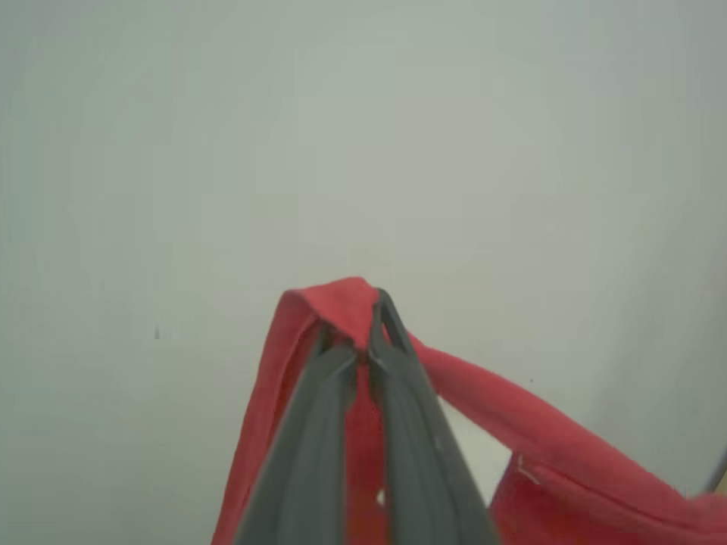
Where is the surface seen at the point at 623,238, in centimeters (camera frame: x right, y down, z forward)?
(40.1, -5.2, 57.1)

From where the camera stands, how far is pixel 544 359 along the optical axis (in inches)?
22.27

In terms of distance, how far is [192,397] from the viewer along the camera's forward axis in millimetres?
356

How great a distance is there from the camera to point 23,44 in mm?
251

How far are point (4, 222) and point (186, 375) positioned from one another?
19.7 cm

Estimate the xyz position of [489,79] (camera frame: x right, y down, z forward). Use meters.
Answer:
(0.138, -0.212, 0.409)

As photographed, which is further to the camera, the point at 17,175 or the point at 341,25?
the point at 341,25

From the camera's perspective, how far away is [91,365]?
312mm

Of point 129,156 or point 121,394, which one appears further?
point 121,394

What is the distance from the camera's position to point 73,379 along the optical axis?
307 mm

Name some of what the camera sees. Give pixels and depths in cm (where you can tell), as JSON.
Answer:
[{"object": "pale wall", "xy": [165, 151], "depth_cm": 30.4}, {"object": "garment", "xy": [336, 299]}]

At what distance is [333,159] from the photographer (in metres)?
0.364

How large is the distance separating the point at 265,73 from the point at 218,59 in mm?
40

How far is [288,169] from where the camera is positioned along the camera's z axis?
1.144 ft

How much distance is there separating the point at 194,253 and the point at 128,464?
22.5 centimetres

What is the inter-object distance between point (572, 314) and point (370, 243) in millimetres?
362

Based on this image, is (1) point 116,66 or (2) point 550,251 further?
(2) point 550,251

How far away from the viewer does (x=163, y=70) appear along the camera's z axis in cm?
29.2
